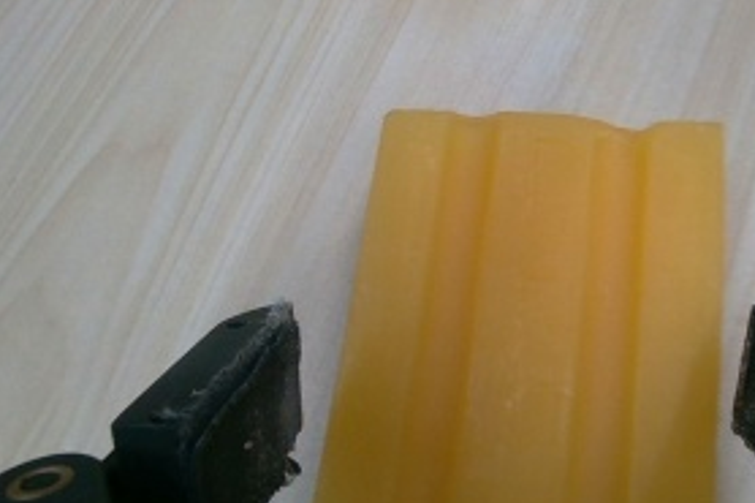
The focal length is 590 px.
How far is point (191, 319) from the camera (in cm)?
15.5
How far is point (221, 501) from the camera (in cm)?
6.9
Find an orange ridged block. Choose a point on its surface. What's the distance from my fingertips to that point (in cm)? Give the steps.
Where the fingertips would meet: pixel (517, 341), depth ~ 11.4 cm
Orange ridged block: pixel (517, 493), depth ~ 10.4 cm
Ahead = object depth - fingertip depth = 10.4 - 11.4 = -1.0 cm
Right of the fingertips ~ -0.1 cm
Down from the fingertips ~ 2.6 cm
Distance = sqrt(ahead**2 + right**2 + down**2) = sqrt((-1.0)**2 + (-0.1)**2 + 2.6**2) = 2.8 cm
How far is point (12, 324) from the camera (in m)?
0.162
